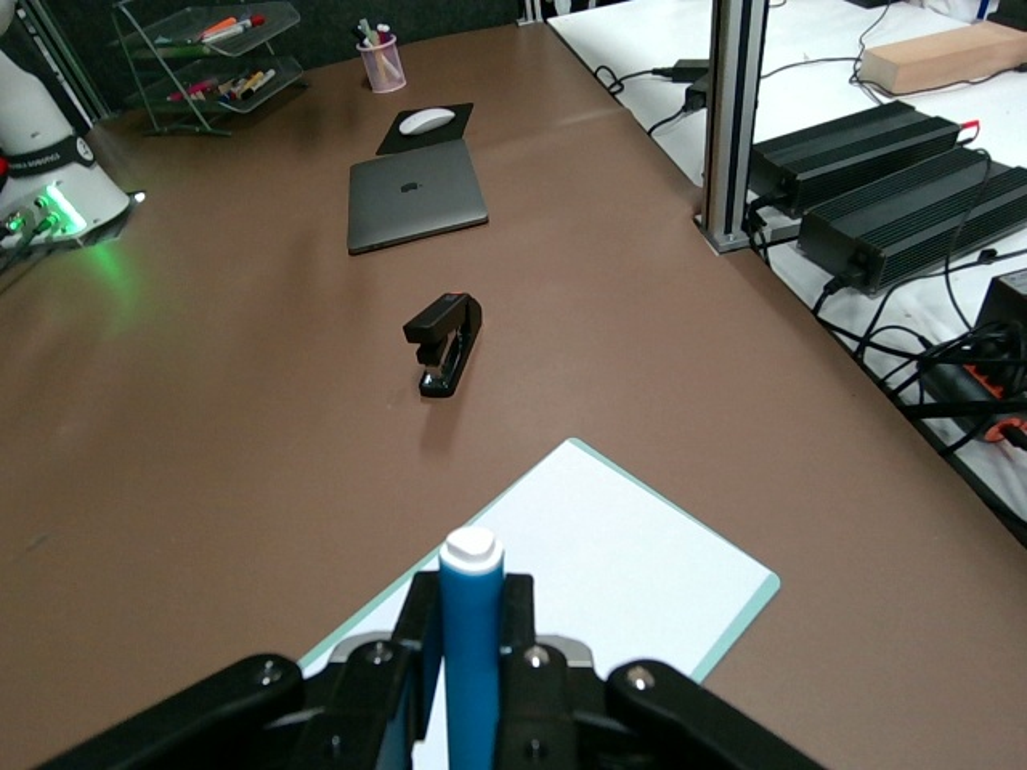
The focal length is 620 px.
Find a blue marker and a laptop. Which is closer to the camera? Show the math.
Blue marker: at (472, 552), depth ≈ 14.3 cm
Laptop: at (414, 193), depth ≈ 99.3 cm
Compare the depths: 14.3 < 99.3
Closer to the camera: blue marker
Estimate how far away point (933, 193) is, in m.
0.703
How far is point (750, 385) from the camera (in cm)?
60.7
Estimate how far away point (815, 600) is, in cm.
44.7
